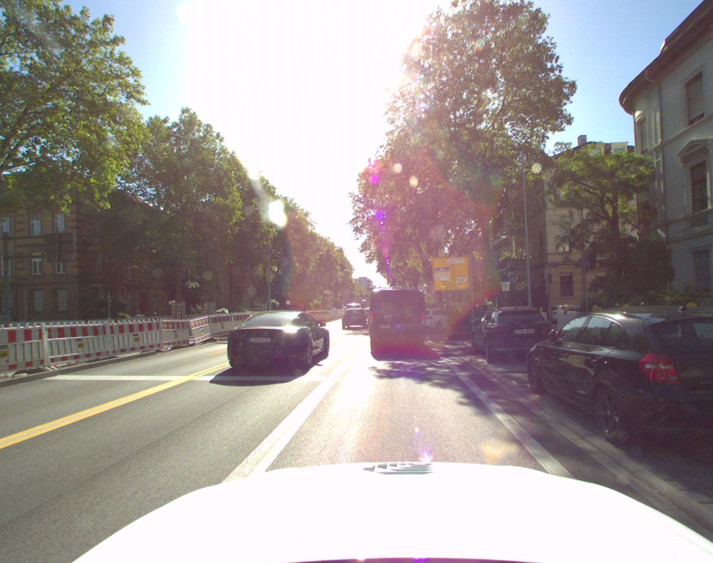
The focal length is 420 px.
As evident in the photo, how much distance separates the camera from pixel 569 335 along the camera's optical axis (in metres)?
5.51

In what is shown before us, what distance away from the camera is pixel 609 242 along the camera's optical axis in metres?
19.4

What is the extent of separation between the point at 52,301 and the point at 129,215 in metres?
11.6

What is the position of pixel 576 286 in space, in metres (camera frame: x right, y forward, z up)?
(19.01, 34.66, -0.47)

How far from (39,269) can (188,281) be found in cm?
2056

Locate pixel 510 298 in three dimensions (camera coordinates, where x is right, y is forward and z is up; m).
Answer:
(13.48, 35.45, -1.50)

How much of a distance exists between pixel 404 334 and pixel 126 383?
854 cm

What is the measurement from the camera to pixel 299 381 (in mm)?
8596

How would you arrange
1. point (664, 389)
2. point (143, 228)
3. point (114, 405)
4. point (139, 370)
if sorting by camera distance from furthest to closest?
point (143, 228)
point (139, 370)
point (114, 405)
point (664, 389)

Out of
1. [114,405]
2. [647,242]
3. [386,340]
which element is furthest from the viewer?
[647,242]

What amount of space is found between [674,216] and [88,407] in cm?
2328

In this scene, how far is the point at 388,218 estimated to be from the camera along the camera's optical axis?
3768 cm

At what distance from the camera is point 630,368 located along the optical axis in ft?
12.7

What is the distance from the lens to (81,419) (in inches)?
241

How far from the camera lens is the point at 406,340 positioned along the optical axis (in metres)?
14.4

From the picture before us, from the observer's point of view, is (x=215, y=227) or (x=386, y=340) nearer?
(x=386, y=340)

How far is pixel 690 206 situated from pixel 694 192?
61 centimetres

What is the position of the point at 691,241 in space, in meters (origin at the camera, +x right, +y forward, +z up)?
(15.10, 17.79, 1.79)

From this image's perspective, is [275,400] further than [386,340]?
No

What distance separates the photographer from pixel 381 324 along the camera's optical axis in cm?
1456

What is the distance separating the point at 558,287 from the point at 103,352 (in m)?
33.4

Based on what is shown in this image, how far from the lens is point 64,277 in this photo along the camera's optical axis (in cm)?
4249
